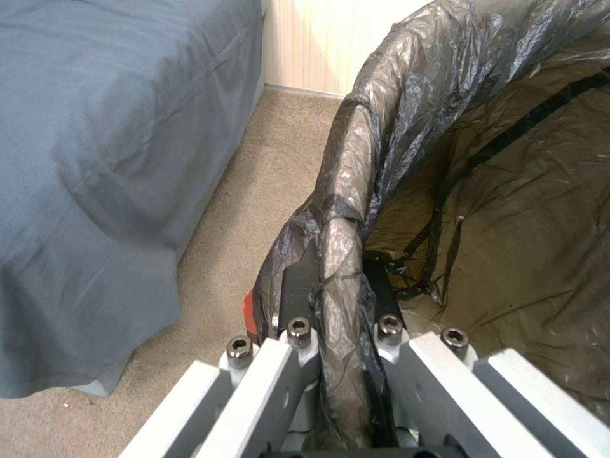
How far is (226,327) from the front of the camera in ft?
1.805

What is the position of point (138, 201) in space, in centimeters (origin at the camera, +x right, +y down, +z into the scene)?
(-21.0, -2.5, 38.9)

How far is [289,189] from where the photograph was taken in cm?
74.5

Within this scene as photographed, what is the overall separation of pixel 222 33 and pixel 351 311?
1.909ft

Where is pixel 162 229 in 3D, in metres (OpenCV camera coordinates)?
(-0.204, 0.001, 0.444)

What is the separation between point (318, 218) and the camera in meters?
0.124

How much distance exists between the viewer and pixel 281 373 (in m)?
0.080

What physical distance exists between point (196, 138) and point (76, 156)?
0.664 feet

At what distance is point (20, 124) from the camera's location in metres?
0.323

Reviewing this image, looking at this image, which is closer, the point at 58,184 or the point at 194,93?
the point at 58,184

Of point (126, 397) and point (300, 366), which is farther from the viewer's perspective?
point (126, 397)

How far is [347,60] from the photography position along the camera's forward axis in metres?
0.923

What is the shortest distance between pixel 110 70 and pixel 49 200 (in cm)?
17.3

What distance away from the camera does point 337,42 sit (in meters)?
0.903

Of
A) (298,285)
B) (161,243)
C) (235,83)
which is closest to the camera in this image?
(298,285)

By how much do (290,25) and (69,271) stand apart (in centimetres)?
79.1

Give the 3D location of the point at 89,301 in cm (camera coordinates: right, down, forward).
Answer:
(-22.8, 5.8, 32.5)

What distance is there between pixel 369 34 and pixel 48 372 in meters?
0.886

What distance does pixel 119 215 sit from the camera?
360 mm

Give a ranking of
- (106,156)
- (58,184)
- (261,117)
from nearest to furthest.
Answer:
(58,184)
(106,156)
(261,117)

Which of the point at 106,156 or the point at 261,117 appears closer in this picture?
the point at 106,156

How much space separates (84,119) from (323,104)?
71.6cm

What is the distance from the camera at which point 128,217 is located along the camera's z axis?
0.375m
